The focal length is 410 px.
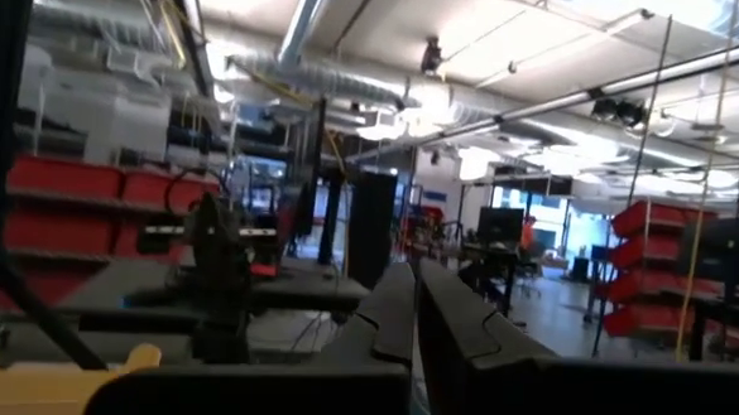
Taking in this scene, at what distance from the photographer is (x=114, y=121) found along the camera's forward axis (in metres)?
4.621

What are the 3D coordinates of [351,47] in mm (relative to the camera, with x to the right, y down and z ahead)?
(-198, -1807, 4637)

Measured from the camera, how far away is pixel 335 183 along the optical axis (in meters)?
1.508

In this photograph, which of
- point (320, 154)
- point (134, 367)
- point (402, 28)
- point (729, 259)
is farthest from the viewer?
point (402, 28)

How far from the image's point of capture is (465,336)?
6.7cm

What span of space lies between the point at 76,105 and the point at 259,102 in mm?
2016

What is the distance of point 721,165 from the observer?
496.7 centimetres

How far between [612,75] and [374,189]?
2.761 metres

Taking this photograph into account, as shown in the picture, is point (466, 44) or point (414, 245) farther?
point (414, 245)

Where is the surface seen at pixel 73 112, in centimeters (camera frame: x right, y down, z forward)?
(-324.6, -104.1, 445.2)

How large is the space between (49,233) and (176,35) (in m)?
2.504

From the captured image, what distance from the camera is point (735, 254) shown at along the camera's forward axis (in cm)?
250.1

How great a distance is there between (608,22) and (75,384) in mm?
4175

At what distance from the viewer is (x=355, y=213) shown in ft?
12.135

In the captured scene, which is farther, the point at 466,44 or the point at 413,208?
the point at 413,208

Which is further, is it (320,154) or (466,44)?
(466,44)

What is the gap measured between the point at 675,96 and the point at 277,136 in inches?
182.68

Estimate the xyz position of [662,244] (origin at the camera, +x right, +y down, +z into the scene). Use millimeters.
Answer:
(2762, 345, 3858)

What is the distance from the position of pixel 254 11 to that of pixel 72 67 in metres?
2.197

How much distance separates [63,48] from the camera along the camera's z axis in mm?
4388

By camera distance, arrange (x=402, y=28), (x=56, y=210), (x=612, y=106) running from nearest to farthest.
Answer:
(x=56, y=210)
(x=402, y=28)
(x=612, y=106)

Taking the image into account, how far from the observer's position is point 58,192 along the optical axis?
2.289m

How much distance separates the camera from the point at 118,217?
8.001ft
